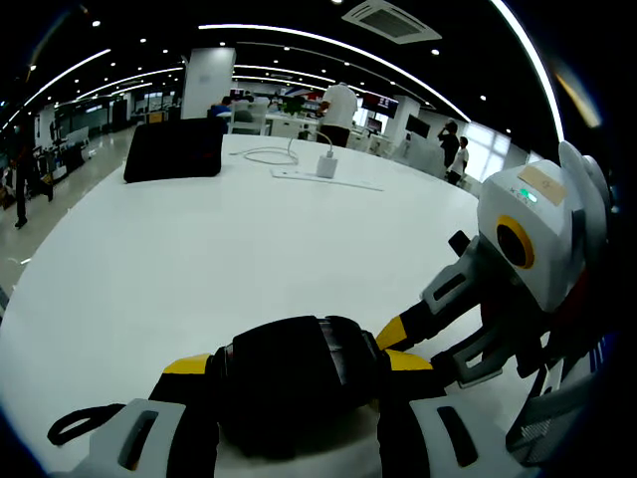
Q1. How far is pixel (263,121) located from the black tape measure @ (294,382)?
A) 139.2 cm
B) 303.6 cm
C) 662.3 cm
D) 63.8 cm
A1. B

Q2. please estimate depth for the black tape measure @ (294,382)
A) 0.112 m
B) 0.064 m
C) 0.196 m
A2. B

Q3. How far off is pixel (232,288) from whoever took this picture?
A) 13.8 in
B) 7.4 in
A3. B

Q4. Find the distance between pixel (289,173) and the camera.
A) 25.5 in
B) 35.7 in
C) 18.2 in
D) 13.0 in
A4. C

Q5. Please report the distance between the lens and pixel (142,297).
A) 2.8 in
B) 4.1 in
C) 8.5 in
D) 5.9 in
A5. D

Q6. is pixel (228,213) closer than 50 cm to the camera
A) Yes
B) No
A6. A

